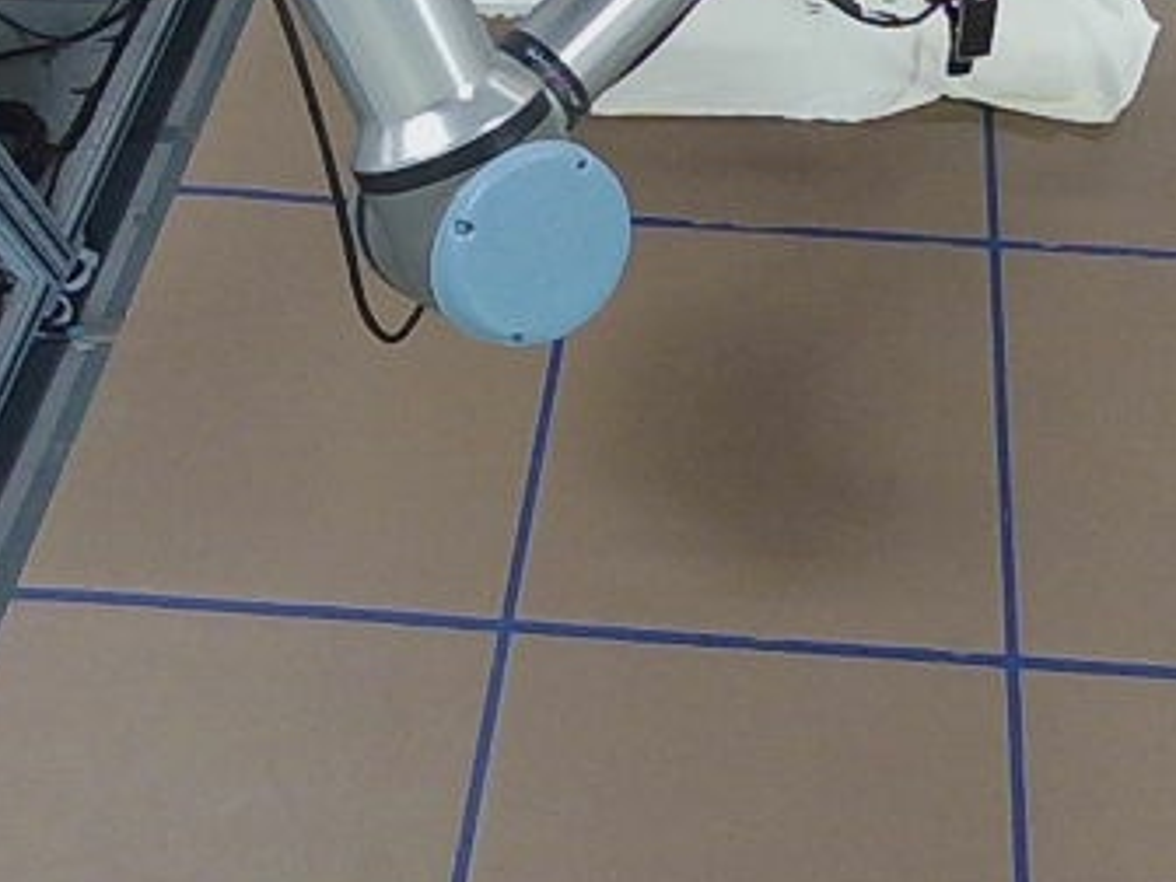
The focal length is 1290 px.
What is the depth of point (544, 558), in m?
1.05
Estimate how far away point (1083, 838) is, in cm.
93.2
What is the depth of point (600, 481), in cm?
109.1
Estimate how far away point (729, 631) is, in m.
1.02
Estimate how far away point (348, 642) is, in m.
1.01
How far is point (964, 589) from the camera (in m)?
1.04
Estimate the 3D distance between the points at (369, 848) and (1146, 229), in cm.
85.8
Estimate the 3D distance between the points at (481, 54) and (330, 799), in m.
0.59
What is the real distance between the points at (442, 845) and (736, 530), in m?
0.32
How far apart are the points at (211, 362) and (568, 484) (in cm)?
34.9
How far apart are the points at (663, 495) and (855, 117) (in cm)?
45.8
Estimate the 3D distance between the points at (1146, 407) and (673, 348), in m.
0.42
